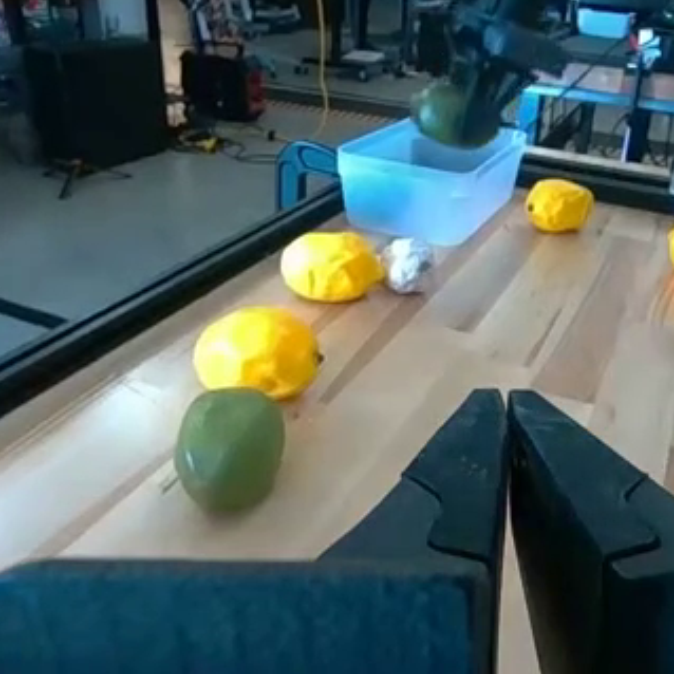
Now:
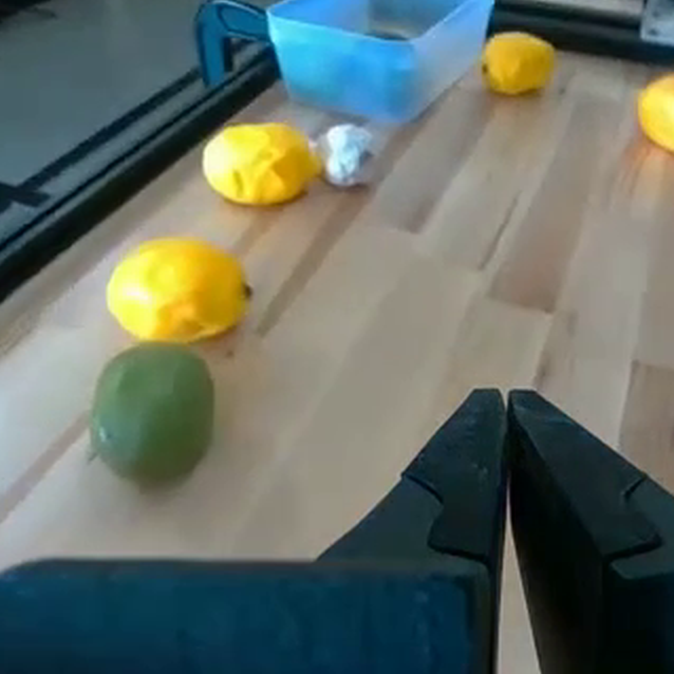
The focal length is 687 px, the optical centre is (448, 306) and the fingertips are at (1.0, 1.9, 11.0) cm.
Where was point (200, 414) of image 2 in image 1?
[272, 455]
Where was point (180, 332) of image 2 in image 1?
[259, 385]
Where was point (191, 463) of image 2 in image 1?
[260, 497]
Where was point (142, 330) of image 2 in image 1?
[225, 381]
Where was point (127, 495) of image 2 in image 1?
[199, 522]
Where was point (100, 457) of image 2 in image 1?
[180, 483]
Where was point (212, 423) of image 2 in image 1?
[280, 466]
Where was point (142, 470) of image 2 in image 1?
[217, 498]
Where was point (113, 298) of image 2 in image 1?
[199, 355]
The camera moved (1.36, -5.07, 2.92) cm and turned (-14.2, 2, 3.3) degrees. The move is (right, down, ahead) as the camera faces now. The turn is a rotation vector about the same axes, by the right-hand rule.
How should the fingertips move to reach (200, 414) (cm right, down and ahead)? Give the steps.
Match in image 1: (272, 455)
Lens distortion: small
Without the rotation = (272, 455) rotated by (14.2, -2, -3.3) degrees = (255, 293)
Disparity in y = 293 - 414 = -121 px
Pixels from centre = 293 - 306 = -13 px
Depth = (focal length * move down - pixels from centre * move ahead) / disparity = (687 * (-5.07) - (-13) * 2.92) / (-121) = (-3483.09 - (-37.96)) / (-121) = -3445.13 / (-121) = 28.5 cm
Right of the camera = (x - centre x) * depth / focal length = (200 - 448) * 28.5 / 687 = -10.3 cm
Down from the camera = (y - centre y) * depth / focal length = (414 - 306) * 28.5 / 687 = 4.5 cm
Offset = (right, down, depth) - fingertips = (-10.3, 4.5, 28.5) - (1.0, 1.9, 11.0) = (-11.3, 2.6, 17.5) cm
Would closing now pinch that exact spot? no
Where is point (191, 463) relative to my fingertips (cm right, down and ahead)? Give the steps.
Match in image 1: (260, 497)
Lens distortion: small
Without the rotation = (260, 497) rotated by (14.2, -2, -3.3) degrees = (248, 334)
Disparity in y = 334 - 463 = -129 px
Pixels from centre = 334 - 306 = 28 px
Depth = (focal length * move down - pixels from centre * move ahead) / disparity = (687 * (-5.07) - 28 * 2.92) / (-129) = (-3483.09 - 81.76) / (-129) = -3564.85 / (-129) = 27.6 cm
Right of the camera = (x - centre x) * depth / focal length = (191 - 448) * 27.6 / 687 = -10.3 cm
Down from the camera = (y - centre y) * depth / focal length = (463 - 306) * 27.6 / 687 = 6.3 cm
Offset = (right, down, depth) - fingertips = (-10.3, 6.3, 27.6) - (1.0, 1.9, 11.0) = (-11.3, 4.4, 16.6) cm
Would closing now pinch that exact spot? no
